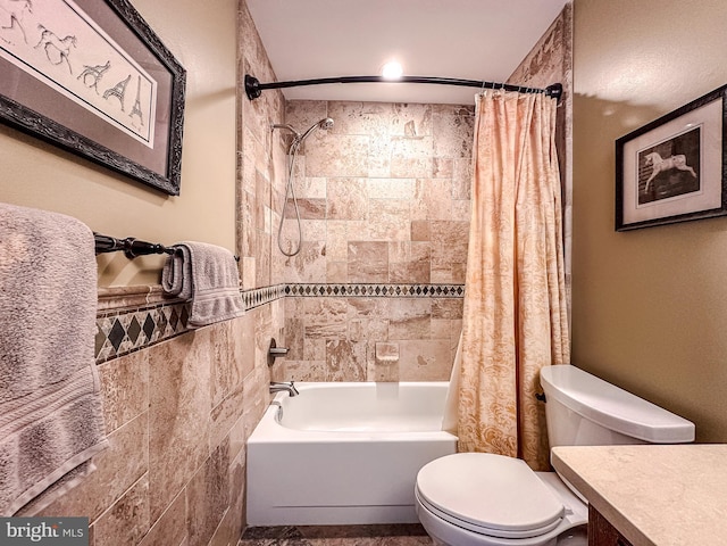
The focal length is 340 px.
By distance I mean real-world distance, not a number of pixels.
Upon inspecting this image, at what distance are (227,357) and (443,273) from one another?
1606 millimetres

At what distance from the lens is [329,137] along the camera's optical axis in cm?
246

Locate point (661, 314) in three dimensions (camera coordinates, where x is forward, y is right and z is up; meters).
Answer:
(1.13, 0.98, -0.14)

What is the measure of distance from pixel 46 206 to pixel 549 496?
1593 millimetres

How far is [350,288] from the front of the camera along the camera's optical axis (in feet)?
8.16

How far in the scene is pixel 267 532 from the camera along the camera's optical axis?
169cm

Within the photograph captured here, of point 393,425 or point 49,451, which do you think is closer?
point 49,451

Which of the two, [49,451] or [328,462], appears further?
[328,462]

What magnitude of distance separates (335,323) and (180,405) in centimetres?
149

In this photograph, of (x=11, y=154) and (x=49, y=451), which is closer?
(x=49, y=451)

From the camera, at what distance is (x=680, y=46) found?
1.06 meters

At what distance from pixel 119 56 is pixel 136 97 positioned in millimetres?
91

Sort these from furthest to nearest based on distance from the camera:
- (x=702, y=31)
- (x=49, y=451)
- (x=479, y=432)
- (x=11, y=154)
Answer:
(x=479, y=432) → (x=702, y=31) → (x=11, y=154) → (x=49, y=451)

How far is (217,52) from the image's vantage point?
1.36m

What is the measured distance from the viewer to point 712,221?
0.96m

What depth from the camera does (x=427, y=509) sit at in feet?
3.86

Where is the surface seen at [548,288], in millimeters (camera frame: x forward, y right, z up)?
(1599, 857, -71)

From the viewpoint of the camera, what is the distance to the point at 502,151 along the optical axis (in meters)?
1.64

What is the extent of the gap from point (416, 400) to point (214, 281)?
72.8 inches

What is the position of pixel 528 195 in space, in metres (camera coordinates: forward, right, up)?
(1.62, 0.78, 0.37)

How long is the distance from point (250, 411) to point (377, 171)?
1.74 m

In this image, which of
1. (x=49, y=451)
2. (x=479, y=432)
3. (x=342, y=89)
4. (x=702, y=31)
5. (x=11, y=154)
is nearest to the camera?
(x=49, y=451)

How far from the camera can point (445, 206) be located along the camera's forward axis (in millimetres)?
2480
